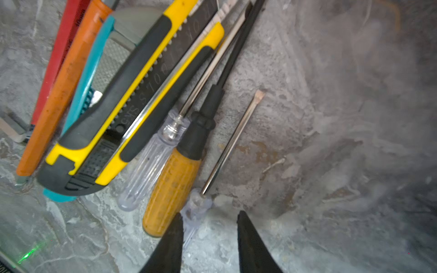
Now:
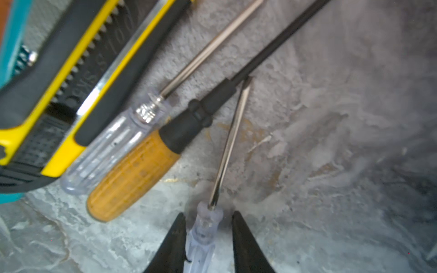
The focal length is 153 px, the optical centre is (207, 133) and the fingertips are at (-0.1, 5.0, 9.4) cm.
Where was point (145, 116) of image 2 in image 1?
[170, 133]
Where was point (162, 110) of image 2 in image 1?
[183, 126]
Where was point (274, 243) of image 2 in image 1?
[288, 261]
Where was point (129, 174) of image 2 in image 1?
[164, 189]
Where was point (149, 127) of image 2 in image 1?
[174, 143]
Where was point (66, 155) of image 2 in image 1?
[113, 168]
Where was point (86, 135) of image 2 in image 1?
[128, 153]
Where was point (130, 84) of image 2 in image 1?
[164, 113]
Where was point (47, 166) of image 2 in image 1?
[99, 177]
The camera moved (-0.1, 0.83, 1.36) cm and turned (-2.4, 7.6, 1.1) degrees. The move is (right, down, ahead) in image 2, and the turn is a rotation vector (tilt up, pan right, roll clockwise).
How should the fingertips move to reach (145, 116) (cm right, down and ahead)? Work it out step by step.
In image 1: (170, 133)
Lens distortion: small, but non-square pixels can throw off triangulation
Depth by eye ≈ 7.9 cm
Right of the camera = (x - centre x) · depth / focal length = (145 - 207) · 7.9 / 153 = -3.2 cm
Down from the camera = (y - centre y) · depth / focal length = (116 - 133) · 7.9 / 153 = -0.9 cm
Offset = (right, down, depth) - fingertips = (-3.2, -0.9, 7.9) - (-0.1, 5.0, 9.4) = (-3.1, -5.9, -1.5) cm
Between the fingers? no
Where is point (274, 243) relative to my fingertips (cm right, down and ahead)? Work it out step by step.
In image 1: (288, 261)
Lens distortion: small
Corrected for the turn = (288, 261) rotated by (2.4, -7.6, -1.1) degrees = (264, 242)
Disparity in x = 264 - 274 = -10 px
Pixels from centre = 264 - 207 = 57 px
Depth = (focal length · move right - pixels from centre · move ahead) / disparity = (153 · (-0.1) - 57 · 1.36) / (-10) = (-15.3 - 77.52) / (-10) = -92.82 / (-10) = 9.3 cm
Right of the camera ≈ 4.1 cm
Down from the camera ≈ 6.3 cm
Offset = (right, down, depth) - fingertips = (4.1, 6.3, 9.3) - (-0.1, 5.0, 9.4) = (4.2, 1.3, -0.1) cm
Between the fingers? maybe
